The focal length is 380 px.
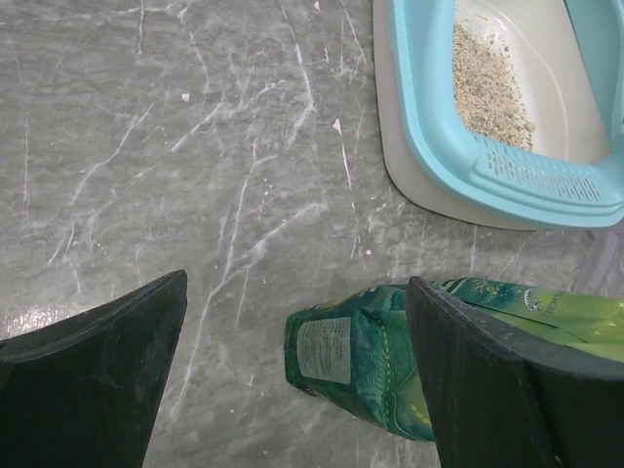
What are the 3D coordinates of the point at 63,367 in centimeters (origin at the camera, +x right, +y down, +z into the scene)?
(-5.0, 2.6, 7.6)

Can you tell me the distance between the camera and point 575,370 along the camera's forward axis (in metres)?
0.062

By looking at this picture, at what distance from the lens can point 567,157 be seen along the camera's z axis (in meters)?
0.543

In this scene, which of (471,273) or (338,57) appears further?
(338,57)

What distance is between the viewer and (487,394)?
0.080 meters

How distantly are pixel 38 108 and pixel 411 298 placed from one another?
15.04 inches

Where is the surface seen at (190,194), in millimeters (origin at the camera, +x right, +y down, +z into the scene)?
(-117, -41, 371)

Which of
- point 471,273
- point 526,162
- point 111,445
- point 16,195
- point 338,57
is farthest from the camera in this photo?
point 338,57

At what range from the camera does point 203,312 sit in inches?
13.35

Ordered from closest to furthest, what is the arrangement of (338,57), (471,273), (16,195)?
(16,195), (471,273), (338,57)

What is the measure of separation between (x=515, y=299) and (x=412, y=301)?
181 millimetres

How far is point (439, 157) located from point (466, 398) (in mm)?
314

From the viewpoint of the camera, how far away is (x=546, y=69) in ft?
1.977

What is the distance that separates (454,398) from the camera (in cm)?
9.8

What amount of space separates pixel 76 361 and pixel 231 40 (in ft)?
1.497

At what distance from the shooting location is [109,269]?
32.4 cm

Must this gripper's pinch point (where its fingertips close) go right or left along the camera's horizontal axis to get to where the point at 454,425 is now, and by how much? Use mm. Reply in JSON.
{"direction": "right", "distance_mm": 43}

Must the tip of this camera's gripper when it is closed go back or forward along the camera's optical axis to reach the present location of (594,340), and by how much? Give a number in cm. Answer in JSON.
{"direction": "forward", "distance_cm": 7.3}

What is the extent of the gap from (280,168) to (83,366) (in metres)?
0.351

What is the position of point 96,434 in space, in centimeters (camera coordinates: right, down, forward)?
(-5.0, 4.6, 8.7)

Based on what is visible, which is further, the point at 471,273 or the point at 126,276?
the point at 471,273

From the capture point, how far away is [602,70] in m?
0.506

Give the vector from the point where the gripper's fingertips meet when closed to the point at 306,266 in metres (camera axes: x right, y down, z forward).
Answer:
(0.002, 0.013, 0.240)

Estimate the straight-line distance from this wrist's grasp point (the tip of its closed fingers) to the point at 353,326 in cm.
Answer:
13.1

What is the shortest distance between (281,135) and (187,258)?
0.580ft

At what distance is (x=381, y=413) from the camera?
0.238 meters

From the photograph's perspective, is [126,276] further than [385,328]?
Yes
